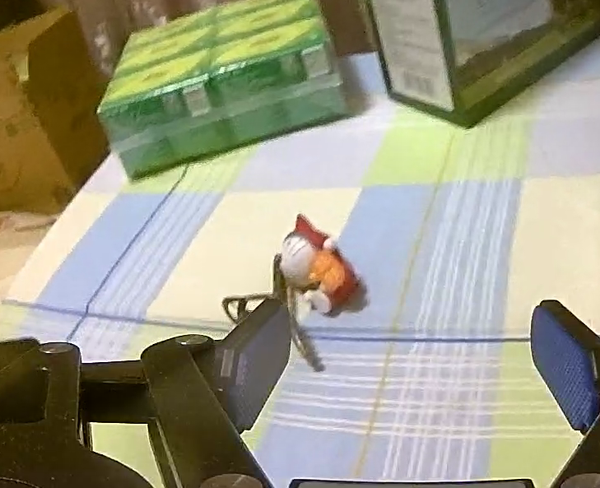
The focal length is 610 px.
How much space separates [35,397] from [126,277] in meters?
0.497

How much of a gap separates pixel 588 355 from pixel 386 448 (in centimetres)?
28.6

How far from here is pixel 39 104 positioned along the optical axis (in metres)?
1.205

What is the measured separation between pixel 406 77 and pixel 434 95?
40 mm

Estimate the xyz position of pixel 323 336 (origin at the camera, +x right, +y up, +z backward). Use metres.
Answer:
(0.015, -0.066, -0.443)

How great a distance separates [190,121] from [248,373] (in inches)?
22.64

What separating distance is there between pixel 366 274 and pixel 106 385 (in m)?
0.397

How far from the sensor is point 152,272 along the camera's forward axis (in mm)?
561

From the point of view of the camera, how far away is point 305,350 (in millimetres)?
436

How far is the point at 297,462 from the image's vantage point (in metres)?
0.370

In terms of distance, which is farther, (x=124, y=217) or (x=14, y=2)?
(x=14, y=2)

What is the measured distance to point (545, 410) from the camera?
34.0 centimetres

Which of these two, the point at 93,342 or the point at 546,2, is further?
the point at 546,2

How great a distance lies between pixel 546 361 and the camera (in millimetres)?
115

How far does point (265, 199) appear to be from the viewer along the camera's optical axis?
23.32 inches

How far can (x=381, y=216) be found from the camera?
0.524 meters

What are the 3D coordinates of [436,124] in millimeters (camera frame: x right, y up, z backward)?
(137, 120, -606)

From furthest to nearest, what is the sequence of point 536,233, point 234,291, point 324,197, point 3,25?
point 3,25
point 324,197
point 234,291
point 536,233

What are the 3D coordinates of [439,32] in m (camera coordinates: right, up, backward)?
(0.125, 0.193, -0.531)

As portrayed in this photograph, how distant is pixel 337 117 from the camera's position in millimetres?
671

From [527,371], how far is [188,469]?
340 mm

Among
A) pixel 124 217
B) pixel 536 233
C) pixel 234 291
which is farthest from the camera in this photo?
pixel 124 217

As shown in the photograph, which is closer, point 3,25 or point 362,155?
point 362,155
